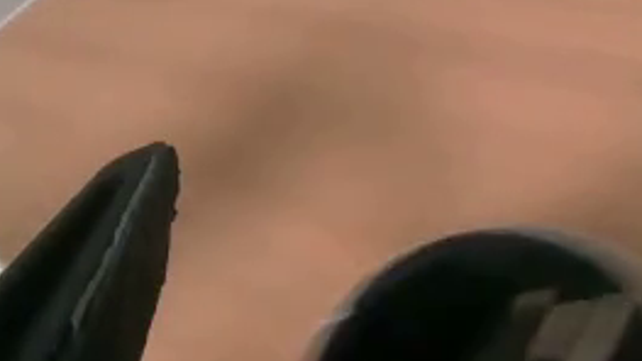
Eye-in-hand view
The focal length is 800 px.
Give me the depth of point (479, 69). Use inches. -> 28.8 inches
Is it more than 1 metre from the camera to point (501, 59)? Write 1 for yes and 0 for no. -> 0
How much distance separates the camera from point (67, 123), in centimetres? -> 90.6 centimetres
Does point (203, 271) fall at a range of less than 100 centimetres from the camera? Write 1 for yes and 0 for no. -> 1
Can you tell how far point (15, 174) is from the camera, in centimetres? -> 87.1 centimetres
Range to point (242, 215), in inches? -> 27.7 inches
